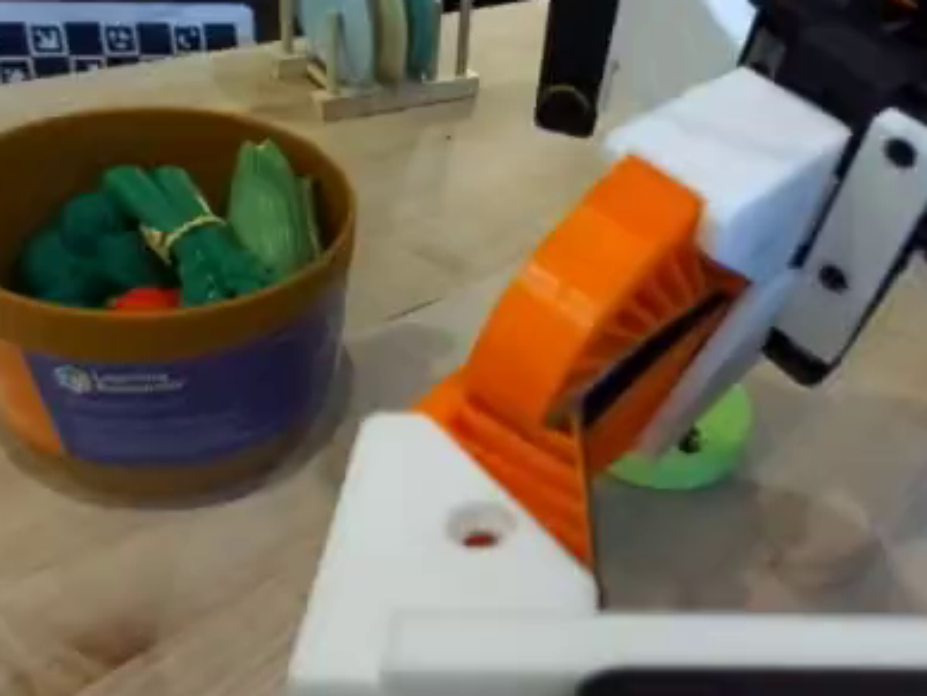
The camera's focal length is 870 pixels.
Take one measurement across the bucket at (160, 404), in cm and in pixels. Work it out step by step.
Real span ≈ 15.4 cm
Edges: (139, 110), (139, 494)
Span in pixels = 494 - 110 = 384 px
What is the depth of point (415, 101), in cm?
61.8
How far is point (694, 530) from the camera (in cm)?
36.3
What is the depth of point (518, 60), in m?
0.72
